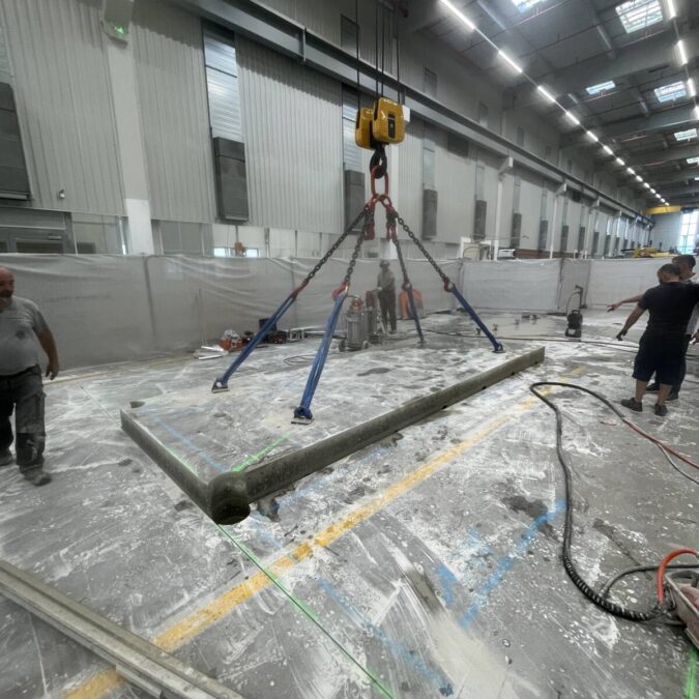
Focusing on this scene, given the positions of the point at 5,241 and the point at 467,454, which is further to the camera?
the point at 5,241

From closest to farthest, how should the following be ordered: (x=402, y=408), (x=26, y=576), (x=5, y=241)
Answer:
(x=26, y=576), (x=402, y=408), (x=5, y=241)

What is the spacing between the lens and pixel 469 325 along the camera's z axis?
9.75 metres

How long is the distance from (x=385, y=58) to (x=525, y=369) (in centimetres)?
1082

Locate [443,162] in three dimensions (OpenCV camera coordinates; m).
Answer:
(3.80, -7.55, 14.13)

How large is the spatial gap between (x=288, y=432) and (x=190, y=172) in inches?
297

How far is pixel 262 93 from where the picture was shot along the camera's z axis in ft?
28.9

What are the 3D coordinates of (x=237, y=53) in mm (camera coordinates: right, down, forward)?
(-2639, -6988, 8273)

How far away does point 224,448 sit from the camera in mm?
2619

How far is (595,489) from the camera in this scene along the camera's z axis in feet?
8.09

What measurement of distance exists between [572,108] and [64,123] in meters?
19.7

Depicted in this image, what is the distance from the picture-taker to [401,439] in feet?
10.5

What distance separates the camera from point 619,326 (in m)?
9.64

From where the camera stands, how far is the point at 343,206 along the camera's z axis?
11.1 meters

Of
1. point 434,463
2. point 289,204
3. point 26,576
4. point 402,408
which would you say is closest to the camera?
point 26,576

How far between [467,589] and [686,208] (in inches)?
1902

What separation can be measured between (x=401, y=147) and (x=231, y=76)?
614 cm

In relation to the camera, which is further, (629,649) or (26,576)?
(26,576)

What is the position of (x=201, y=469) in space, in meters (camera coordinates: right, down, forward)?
(-1.00, 0.81, 2.36)

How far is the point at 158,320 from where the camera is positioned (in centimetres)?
650

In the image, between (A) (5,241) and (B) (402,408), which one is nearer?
(B) (402,408)

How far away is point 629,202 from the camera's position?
32.8m

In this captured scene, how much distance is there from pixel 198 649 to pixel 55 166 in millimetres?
8170
